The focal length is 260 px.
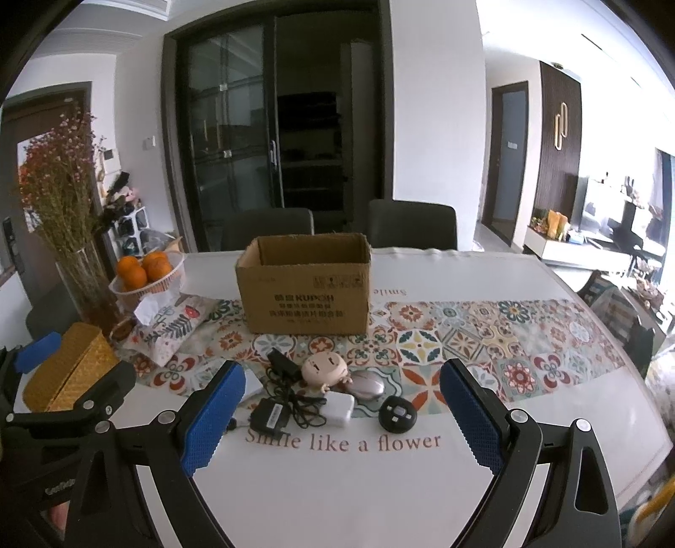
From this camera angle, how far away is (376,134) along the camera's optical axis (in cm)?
150.0

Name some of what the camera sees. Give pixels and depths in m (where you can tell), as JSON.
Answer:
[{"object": "patterned tissue pouch", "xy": [169, 331], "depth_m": 0.429}, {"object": "woven yellow box", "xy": [68, 373]}, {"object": "silver mouse", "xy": [368, 385], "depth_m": 0.364}, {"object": "black round remote", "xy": [397, 413], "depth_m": 0.319}, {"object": "open cardboard box", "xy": [305, 286], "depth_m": 0.428}, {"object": "white charger", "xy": [340, 406], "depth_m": 0.333}]

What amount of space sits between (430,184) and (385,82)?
0.700 metres

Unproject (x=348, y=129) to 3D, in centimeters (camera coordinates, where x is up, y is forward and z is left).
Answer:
(108.3, 150.8, -5.0)

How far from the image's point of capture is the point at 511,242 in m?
2.742

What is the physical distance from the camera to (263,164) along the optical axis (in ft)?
5.030

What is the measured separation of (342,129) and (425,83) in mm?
643

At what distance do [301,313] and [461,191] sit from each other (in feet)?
4.866

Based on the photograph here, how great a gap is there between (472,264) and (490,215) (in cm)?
341.1

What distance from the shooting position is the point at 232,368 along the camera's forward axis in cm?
10.2

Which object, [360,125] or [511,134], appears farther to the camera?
[511,134]

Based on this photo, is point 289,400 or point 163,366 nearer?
point 289,400

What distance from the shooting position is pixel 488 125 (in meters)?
2.695

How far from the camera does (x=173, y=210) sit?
1.595m

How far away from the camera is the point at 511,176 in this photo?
2.996 metres

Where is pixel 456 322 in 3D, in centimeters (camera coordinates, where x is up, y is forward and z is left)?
(-6.8, 51.3, -24.6)

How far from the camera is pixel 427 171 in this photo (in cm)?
141.9

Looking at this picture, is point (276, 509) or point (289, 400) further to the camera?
point (289, 400)
